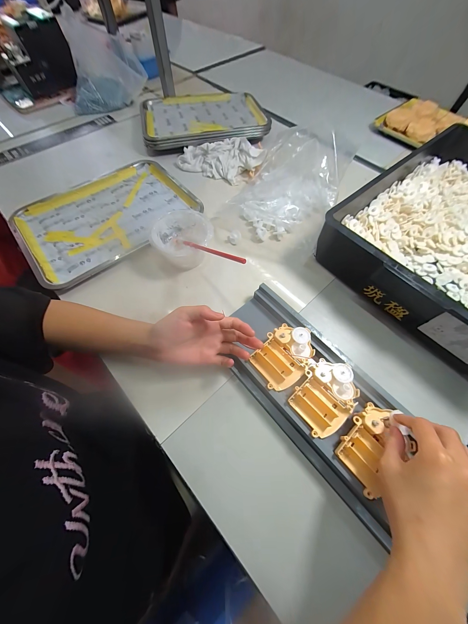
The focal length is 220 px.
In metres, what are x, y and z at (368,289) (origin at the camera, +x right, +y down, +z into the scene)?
(0.239, -0.039, 0.393)

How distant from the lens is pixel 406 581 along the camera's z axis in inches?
6.35

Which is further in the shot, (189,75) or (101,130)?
(189,75)

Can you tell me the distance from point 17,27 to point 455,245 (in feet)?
4.23

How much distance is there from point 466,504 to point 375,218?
44.7cm

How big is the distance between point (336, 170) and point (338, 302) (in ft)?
0.99

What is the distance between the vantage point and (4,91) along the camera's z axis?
730 mm

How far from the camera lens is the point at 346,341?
383mm

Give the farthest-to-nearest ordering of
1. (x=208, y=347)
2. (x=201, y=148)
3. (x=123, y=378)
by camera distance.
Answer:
(x=201, y=148) > (x=123, y=378) > (x=208, y=347)

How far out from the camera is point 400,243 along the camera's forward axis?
1.489 feet

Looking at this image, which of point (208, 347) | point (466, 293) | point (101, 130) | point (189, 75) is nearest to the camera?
point (208, 347)

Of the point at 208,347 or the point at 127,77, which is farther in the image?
the point at 127,77

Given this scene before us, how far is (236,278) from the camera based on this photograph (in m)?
0.43

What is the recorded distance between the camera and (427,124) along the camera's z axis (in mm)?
643

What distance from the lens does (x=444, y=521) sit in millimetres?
172

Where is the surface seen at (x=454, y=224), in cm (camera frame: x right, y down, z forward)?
(45.1, -17.8, 45.3)

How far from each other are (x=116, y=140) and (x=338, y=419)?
0.89m

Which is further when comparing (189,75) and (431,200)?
(189,75)

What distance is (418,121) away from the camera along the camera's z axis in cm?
65.9

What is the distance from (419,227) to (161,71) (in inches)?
37.38

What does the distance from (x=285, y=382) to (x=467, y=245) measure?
0.47 metres

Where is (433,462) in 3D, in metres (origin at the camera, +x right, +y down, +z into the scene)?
(0.177, 0.135, 0.194)

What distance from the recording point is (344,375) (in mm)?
301
